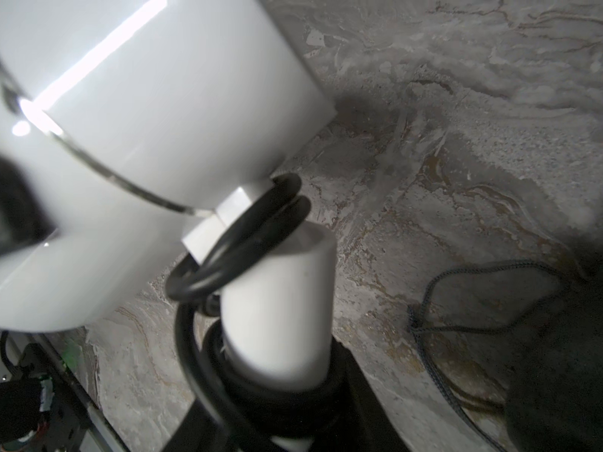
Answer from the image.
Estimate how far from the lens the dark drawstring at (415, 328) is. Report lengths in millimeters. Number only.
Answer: 189
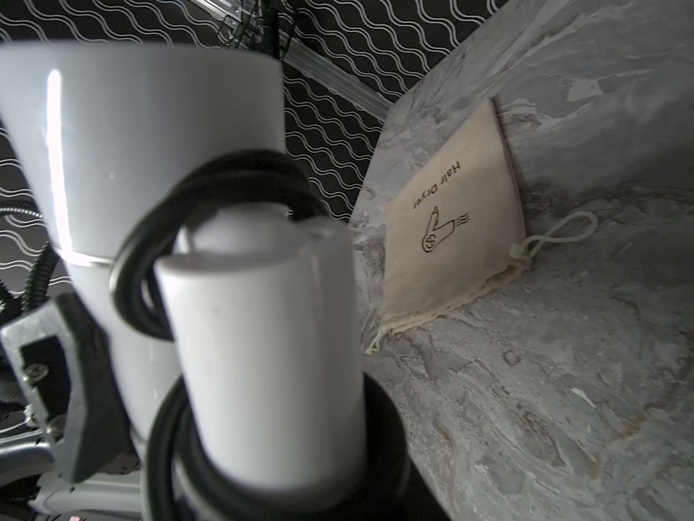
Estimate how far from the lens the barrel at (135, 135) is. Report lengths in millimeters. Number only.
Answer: 52
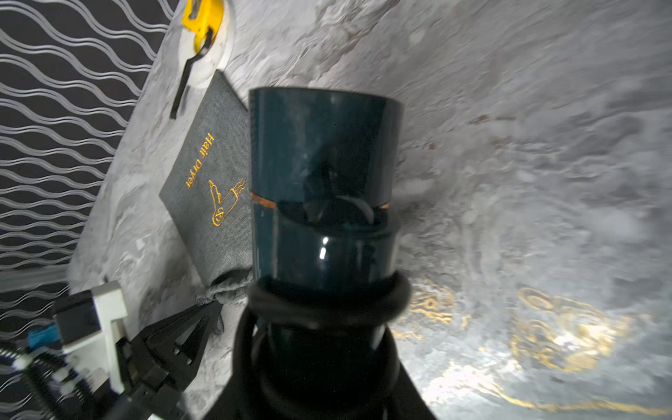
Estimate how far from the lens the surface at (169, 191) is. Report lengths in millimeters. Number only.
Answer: 392
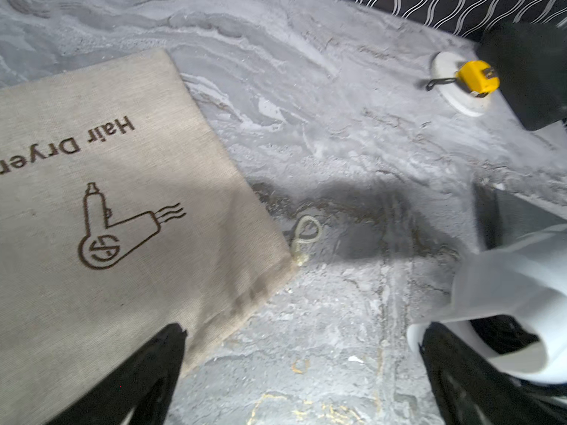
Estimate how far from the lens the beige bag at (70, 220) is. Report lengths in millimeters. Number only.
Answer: 199
